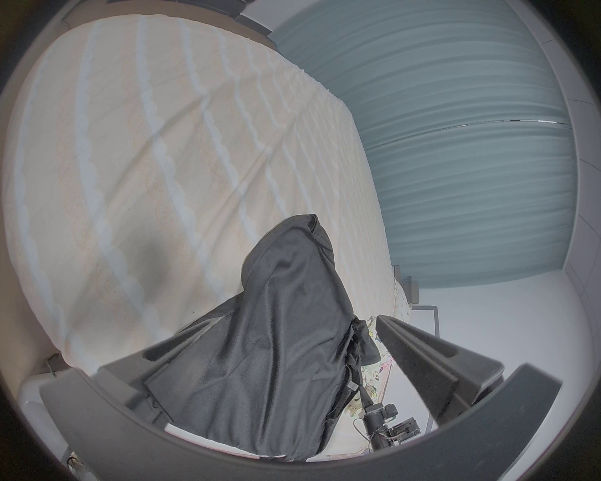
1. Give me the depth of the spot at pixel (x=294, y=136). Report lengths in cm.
31.6 cm
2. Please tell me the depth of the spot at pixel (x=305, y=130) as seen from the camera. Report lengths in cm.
36.1 cm
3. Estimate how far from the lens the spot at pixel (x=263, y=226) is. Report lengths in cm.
22.3 cm
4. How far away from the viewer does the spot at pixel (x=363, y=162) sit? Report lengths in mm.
933 mm
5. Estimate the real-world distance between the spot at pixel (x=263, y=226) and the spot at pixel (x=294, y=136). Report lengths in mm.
230 mm
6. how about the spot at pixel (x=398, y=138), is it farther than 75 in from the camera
No
